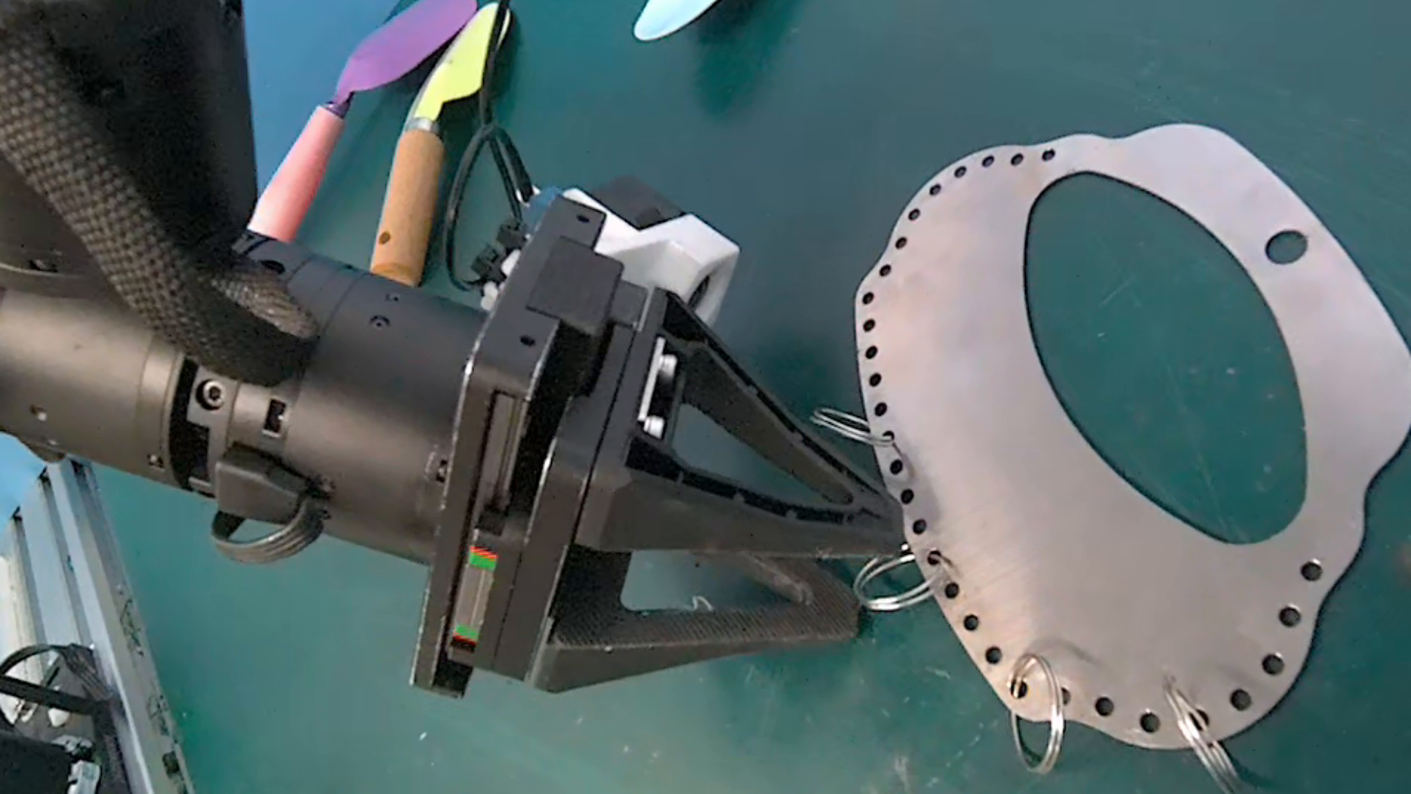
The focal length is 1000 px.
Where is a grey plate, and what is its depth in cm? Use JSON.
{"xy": [1066, 568], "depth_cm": 23.1}
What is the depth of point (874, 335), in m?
0.29
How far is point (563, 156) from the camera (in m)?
0.45
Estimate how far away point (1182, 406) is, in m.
0.23
